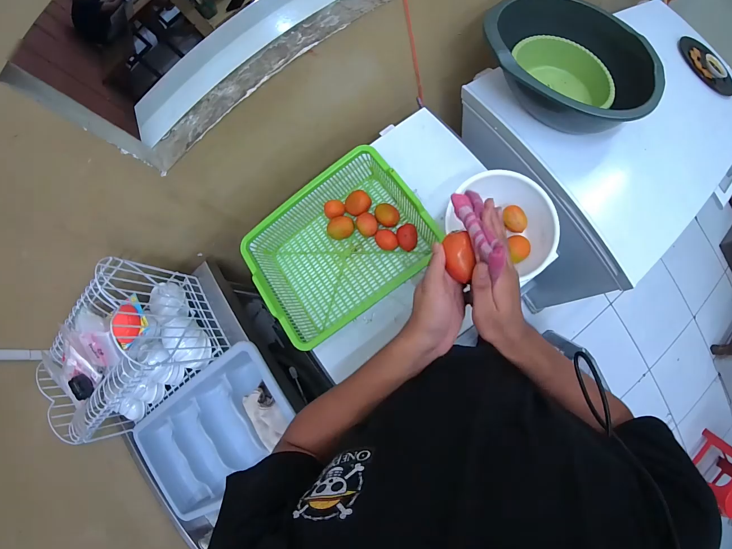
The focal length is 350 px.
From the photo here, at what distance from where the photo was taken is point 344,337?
0.701 metres

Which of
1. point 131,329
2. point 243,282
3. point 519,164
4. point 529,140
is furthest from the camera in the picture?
point 243,282

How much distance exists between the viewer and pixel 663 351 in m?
1.118

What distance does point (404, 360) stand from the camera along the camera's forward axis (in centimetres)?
37.2

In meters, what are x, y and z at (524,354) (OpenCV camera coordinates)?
(0.188, 0.093, 0.372)

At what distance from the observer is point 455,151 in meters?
0.677

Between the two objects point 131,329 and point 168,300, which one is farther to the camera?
point 168,300

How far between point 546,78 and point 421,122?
317 millimetres

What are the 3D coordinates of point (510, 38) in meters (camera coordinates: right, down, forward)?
(0.306, -0.518, 0.573)

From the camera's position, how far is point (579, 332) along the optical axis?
4.045 ft

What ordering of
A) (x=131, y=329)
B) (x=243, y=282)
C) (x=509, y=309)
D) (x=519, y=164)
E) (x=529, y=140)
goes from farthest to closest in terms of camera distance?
(x=243, y=282) → (x=519, y=164) → (x=529, y=140) → (x=131, y=329) → (x=509, y=309)

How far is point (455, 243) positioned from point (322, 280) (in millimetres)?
390

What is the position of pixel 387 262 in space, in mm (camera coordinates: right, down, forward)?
(42, -25, 694)

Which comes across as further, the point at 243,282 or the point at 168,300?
the point at 243,282

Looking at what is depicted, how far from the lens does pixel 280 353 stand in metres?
0.977

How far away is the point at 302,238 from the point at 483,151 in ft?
1.668

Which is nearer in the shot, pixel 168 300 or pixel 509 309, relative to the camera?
pixel 509 309

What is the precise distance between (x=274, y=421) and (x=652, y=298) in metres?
1.585

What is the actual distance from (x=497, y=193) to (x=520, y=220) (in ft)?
0.224

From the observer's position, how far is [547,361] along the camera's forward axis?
367 millimetres

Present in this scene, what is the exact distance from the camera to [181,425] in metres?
0.688

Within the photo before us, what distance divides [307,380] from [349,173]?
1.816 ft

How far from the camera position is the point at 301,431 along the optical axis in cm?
39.0
